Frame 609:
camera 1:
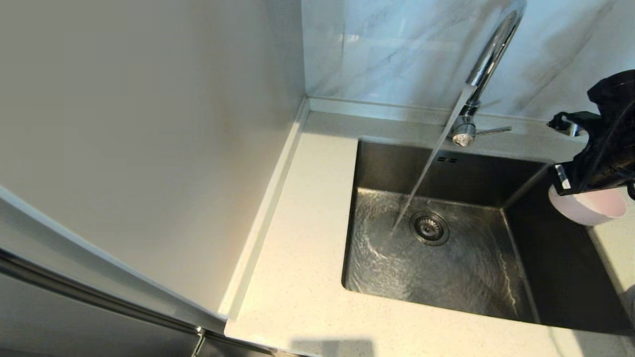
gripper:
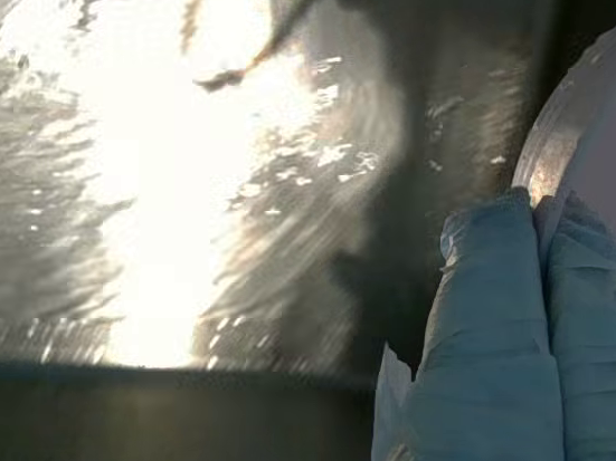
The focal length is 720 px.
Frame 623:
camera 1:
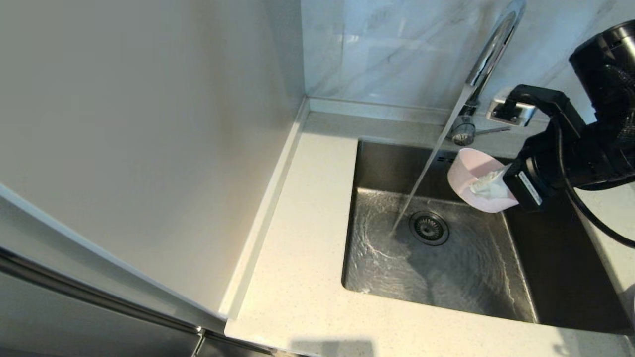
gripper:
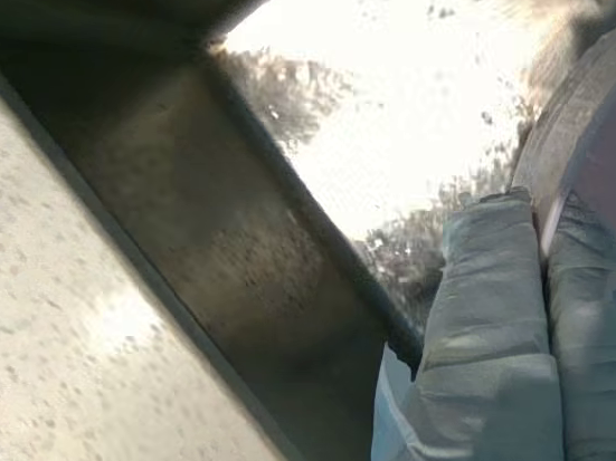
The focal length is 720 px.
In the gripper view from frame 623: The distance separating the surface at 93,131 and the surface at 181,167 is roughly 5.6 centimeters.
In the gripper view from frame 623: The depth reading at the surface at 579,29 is 45.1 centimeters.
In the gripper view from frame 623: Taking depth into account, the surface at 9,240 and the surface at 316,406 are 14.5 centimeters apart.
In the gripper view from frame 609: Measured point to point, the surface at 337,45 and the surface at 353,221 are 10.2 centimeters apart.
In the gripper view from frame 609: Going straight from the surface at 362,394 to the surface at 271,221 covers 12.1 centimeters.
